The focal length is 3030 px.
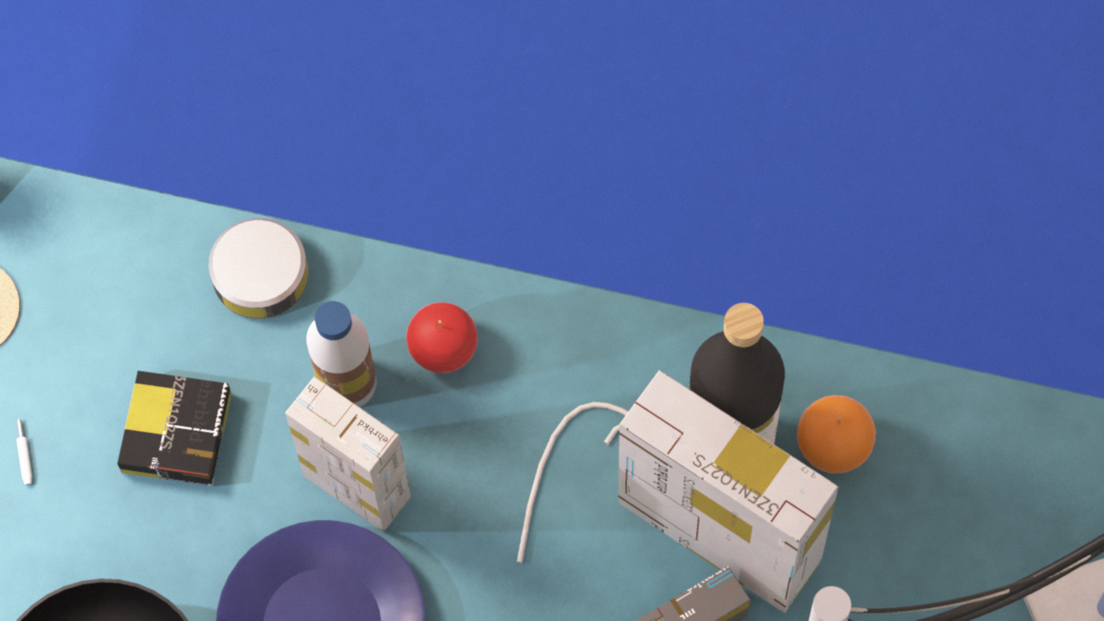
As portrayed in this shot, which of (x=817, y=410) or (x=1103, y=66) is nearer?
(x=817, y=410)

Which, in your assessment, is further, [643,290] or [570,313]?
[643,290]

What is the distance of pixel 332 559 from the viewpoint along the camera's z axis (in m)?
2.574

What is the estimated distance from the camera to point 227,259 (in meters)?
2.647

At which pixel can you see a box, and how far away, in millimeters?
(348,454), 2444 millimeters

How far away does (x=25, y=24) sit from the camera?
365.6cm

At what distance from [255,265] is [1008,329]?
45.52 inches

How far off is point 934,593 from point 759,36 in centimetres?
121.6

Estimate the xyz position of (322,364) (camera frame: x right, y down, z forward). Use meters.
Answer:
(-0.191, 0.045, 2.534)

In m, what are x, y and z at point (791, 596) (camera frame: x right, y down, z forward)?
(0.200, 0.238, 2.529)

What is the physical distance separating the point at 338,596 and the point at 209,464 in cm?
15.9

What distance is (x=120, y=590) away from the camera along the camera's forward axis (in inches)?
99.79

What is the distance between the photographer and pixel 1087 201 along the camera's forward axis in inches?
139.76

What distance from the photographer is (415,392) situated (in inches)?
103.78

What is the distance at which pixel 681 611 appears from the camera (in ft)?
8.234

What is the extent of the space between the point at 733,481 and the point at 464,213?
1.219m

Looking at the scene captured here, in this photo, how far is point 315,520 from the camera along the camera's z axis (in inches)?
101.38
